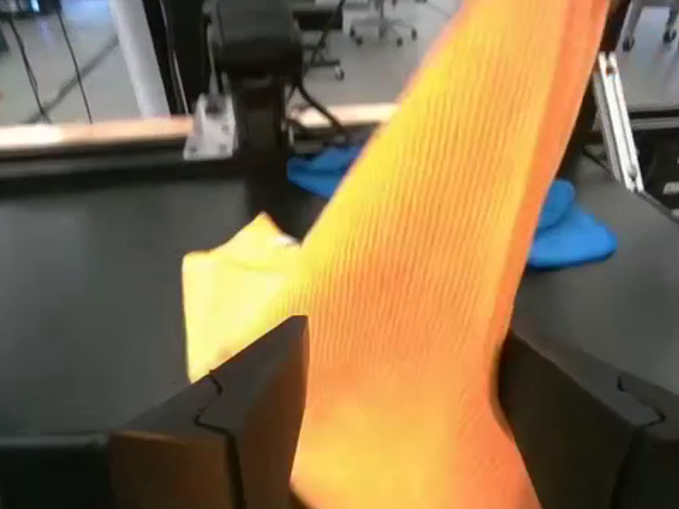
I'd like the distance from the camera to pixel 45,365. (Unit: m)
Its depth is about 0.289 meters.

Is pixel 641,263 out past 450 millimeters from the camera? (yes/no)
no

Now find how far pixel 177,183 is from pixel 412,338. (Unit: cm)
Around 41.7 centimeters.

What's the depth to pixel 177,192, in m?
About 0.456 meters from the camera.

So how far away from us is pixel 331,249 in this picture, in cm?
Looks like 11.0 centimeters.

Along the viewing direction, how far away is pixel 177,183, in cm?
I'd estimate 47.2 centimeters.

